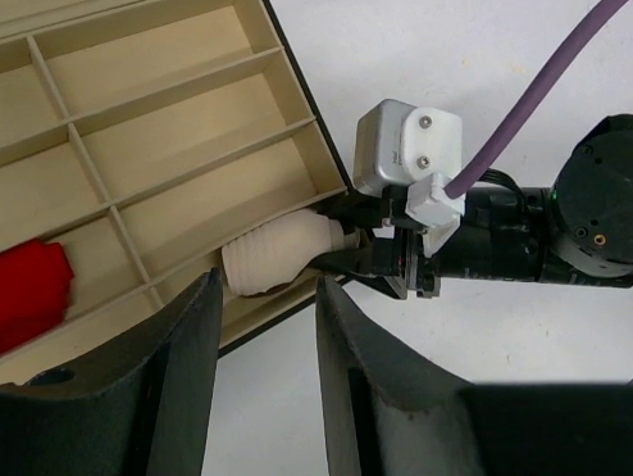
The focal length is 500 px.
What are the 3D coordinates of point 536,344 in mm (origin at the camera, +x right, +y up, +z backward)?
(225, -109, -529)

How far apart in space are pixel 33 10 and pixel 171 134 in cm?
12.0

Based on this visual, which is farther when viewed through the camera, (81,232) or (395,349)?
(81,232)

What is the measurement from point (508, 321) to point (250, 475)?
290 mm

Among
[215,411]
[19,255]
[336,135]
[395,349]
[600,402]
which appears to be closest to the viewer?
[600,402]

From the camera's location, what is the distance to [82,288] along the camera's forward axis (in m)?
0.34

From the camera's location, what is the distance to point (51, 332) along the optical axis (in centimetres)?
31.6

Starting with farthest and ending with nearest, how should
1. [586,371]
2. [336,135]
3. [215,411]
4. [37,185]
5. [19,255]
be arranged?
1. [586,371]
2. [336,135]
3. [215,411]
4. [37,185]
5. [19,255]

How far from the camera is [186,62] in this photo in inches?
15.04

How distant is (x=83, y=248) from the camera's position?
34.2 centimetres

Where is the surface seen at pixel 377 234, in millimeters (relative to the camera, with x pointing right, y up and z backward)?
(46, 3, -386)

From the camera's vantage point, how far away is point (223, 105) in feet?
1.30

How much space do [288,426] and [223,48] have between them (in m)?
0.31

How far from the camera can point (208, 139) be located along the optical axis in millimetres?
389

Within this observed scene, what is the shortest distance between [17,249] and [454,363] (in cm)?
38.1

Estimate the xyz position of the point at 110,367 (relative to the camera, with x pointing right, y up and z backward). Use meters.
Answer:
(-0.032, -0.020, -0.077)

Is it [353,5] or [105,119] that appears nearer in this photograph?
[105,119]

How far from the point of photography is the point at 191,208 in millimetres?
381

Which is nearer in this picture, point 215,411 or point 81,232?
point 81,232

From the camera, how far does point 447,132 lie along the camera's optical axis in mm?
239

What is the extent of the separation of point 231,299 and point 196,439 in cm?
25.4

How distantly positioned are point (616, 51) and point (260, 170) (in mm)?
493

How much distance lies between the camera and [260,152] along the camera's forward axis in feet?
1.34
